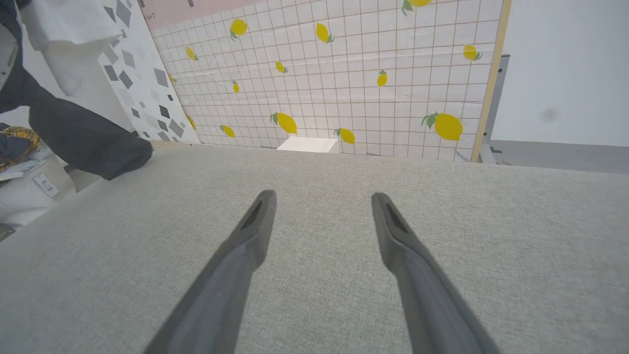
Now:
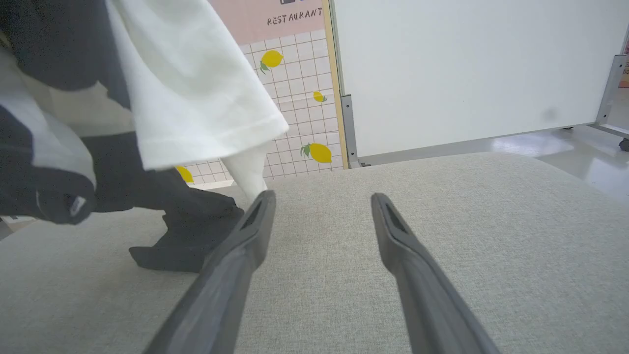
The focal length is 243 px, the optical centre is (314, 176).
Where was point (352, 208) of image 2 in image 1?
[575, 248]
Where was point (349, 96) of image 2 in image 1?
[506, 57]
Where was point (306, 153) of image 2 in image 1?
[429, 124]
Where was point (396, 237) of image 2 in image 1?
on the gripper
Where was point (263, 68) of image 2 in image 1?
[406, 7]
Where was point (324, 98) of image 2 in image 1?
[478, 55]
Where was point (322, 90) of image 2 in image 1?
[477, 44]
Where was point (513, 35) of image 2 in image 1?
out of view
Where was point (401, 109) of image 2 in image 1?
[579, 87]
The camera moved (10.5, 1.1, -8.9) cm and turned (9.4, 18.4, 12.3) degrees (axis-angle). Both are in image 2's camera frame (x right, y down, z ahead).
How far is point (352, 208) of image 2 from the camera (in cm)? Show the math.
Same point in image 1: (575, 248)
Lens distortion: too large to triangulate
Estimated depth: about 32.8 cm
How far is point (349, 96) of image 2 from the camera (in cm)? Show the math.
Same point in image 1: (506, 57)
Lens distortion: too large to triangulate
Estimated depth: about 101.6 cm
